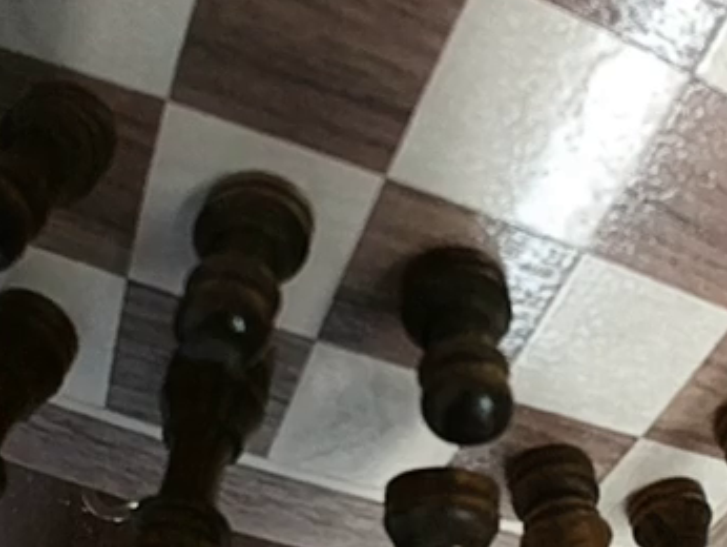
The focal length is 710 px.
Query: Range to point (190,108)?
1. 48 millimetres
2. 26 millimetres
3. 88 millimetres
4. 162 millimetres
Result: 3
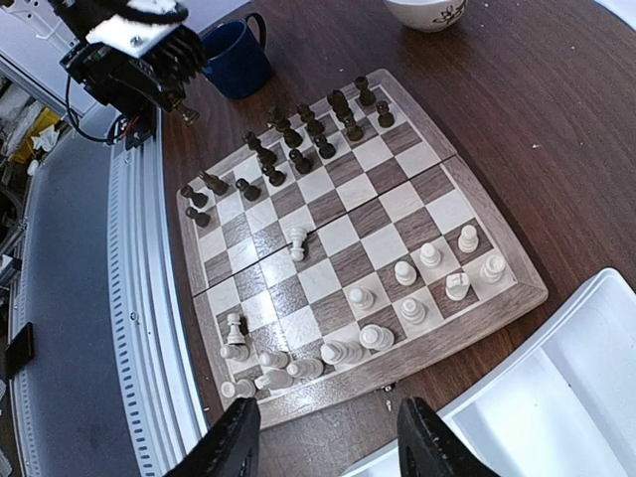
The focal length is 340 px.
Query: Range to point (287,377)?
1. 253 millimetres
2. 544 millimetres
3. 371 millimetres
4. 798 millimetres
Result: 1
